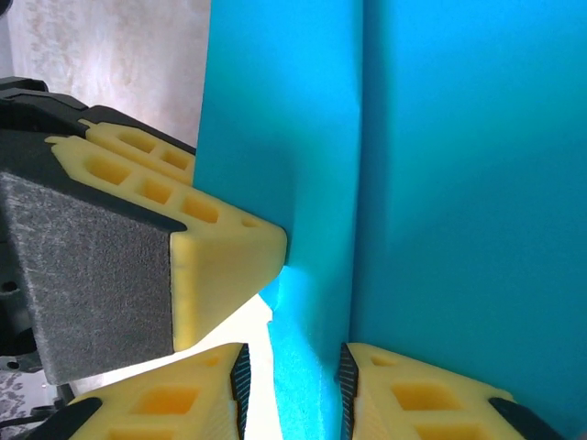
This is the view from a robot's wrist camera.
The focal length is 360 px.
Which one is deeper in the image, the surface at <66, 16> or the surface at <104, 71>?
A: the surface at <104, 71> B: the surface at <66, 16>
B
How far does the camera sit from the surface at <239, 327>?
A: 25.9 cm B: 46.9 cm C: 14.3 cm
C
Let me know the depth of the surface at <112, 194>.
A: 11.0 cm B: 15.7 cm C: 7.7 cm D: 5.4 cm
C
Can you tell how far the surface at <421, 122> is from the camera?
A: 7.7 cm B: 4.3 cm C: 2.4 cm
A
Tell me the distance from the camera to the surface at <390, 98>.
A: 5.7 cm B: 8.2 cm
B
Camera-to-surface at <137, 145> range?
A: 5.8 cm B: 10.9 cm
B
